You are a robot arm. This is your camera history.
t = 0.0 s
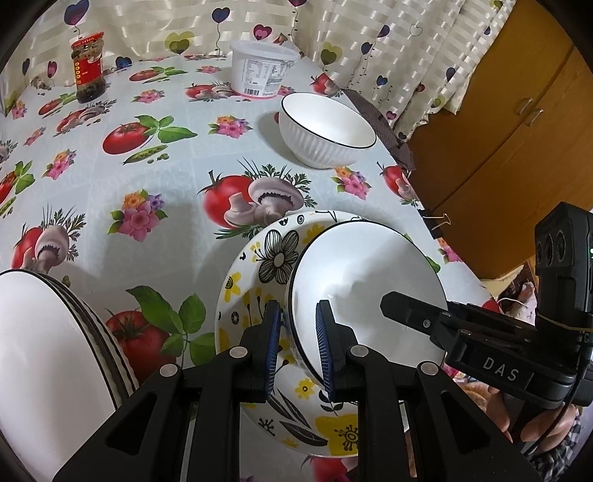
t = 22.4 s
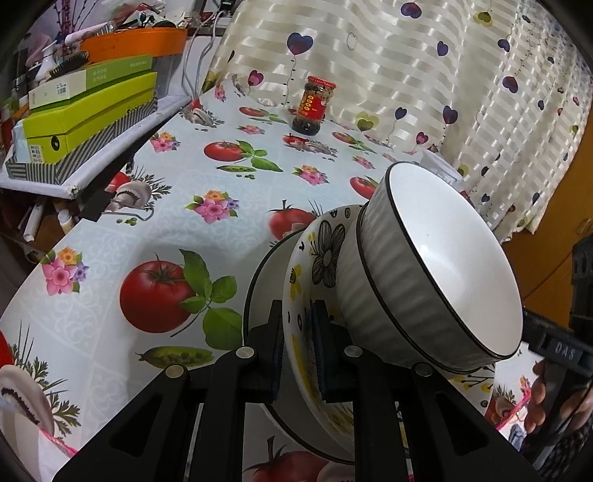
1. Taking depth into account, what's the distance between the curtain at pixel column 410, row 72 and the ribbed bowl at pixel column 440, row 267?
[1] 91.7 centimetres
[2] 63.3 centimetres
[2] 63.3 centimetres
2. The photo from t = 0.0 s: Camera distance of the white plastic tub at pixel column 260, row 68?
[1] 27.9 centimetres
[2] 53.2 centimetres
[1] 27.9 centimetres
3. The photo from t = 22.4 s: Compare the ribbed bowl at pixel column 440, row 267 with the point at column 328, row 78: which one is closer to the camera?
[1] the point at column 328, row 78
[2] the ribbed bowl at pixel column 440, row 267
[2] the ribbed bowl at pixel column 440, row 267
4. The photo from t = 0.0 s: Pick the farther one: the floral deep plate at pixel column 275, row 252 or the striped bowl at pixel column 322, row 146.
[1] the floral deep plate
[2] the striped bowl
[2] the striped bowl
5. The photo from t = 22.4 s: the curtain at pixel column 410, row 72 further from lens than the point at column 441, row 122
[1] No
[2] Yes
[1] No
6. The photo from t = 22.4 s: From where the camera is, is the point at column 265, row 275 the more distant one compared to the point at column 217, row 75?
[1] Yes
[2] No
[2] No
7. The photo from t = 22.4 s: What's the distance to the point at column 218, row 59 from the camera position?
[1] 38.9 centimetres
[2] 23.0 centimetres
[1] 38.9 centimetres
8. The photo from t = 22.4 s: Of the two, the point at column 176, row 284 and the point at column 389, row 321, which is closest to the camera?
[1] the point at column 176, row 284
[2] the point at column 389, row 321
[2] the point at column 389, row 321
